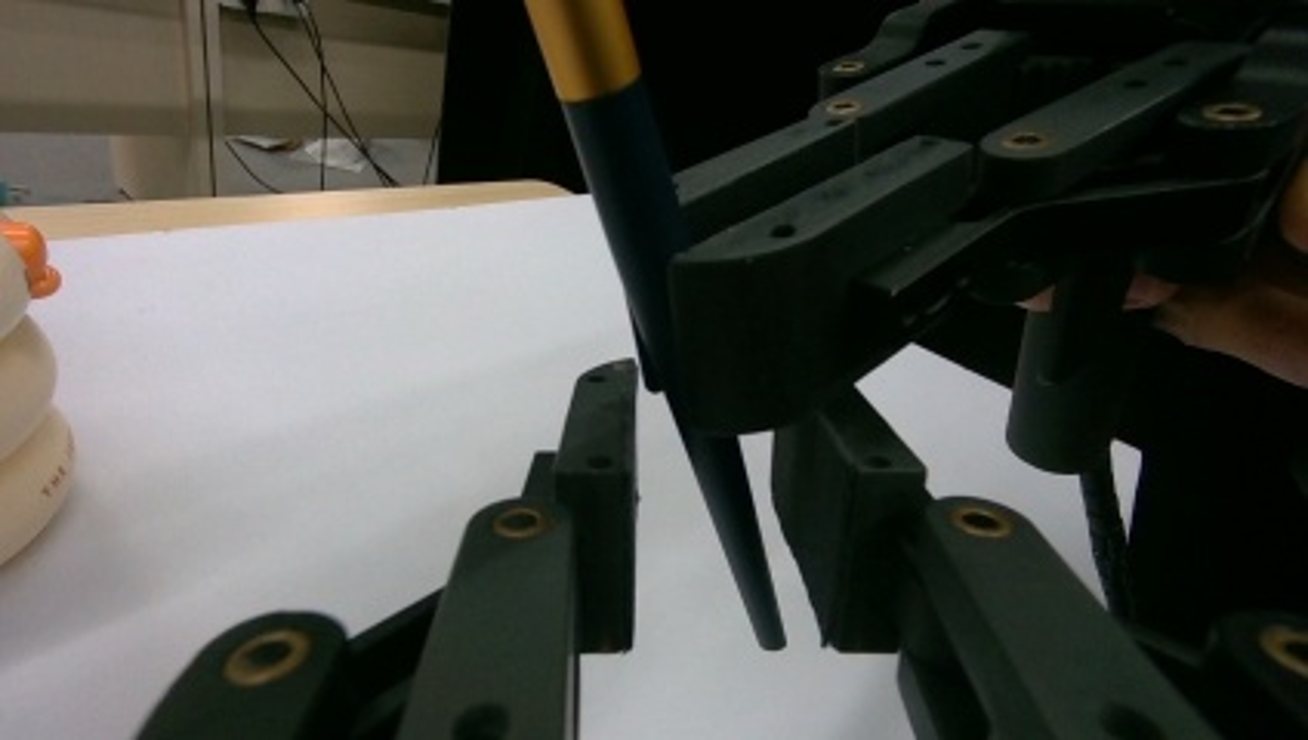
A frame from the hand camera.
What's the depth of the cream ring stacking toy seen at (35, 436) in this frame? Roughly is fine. The cream ring stacking toy seen at (35, 436) lies at roughly 194 mm from the camera.
